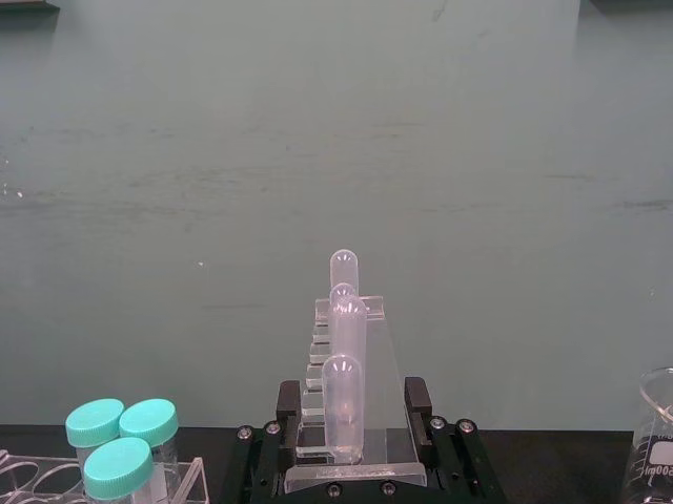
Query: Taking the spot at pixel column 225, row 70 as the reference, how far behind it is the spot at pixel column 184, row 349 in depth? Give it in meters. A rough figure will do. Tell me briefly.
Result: by 0.17 m
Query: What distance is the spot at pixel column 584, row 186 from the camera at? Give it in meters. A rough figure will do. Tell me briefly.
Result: Estimated at 0.66 m.
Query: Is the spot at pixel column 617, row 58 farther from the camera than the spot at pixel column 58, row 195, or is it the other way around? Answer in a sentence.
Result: The spot at pixel column 58, row 195 is deeper.
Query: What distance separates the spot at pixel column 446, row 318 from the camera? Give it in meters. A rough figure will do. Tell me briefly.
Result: Roughly 0.76 m.
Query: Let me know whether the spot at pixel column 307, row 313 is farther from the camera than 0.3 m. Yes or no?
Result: yes
